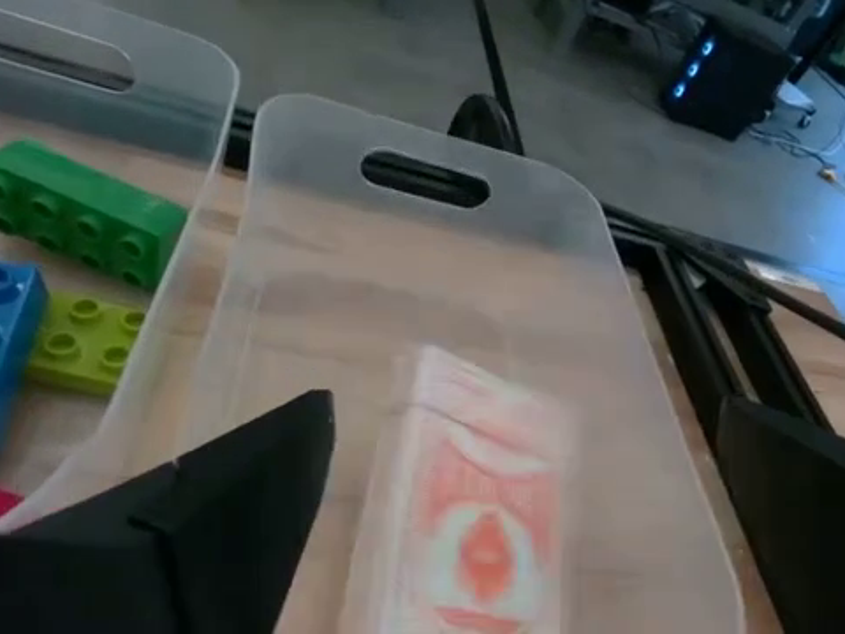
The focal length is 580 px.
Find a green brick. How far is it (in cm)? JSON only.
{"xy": [71, 208], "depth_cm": 20.8}
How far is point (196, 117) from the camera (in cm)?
23.9
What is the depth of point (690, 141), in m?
3.061
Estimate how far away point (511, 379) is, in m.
0.274
